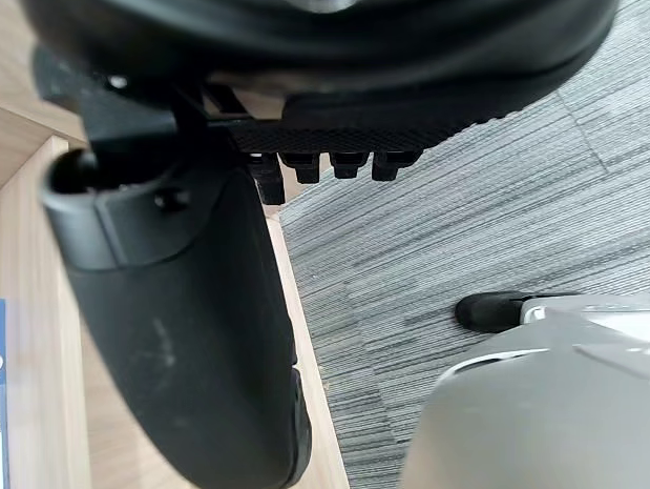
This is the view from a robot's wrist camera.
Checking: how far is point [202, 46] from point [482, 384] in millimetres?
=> Around 98 millimeters
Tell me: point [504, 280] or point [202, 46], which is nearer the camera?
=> Point [202, 46]
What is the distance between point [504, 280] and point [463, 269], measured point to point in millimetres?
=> Around 66 millimeters
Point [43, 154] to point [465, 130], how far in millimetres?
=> Around 647 millimeters
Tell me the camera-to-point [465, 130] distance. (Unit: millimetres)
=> Around 591 millimeters
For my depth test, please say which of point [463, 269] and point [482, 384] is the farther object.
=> Point [463, 269]
